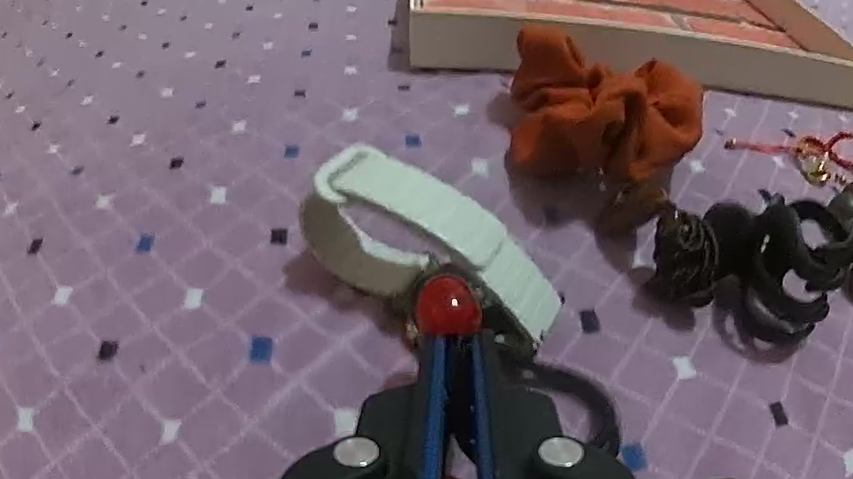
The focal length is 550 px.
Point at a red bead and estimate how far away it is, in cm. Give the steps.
Location: (446, 309)
Endpoints: (414, 305), (480, 305)
Size in the image = 480 - 414 = 66 px
Actual size: about 1.5 cm
Depth = focal length * actual size / size in the image = 550 * 1.5 / 66 = 12.5 cm
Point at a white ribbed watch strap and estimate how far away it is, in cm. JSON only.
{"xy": [427, 224], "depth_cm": 14.7}
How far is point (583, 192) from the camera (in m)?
0.217
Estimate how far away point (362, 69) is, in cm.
29.1
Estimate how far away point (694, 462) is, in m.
0.132
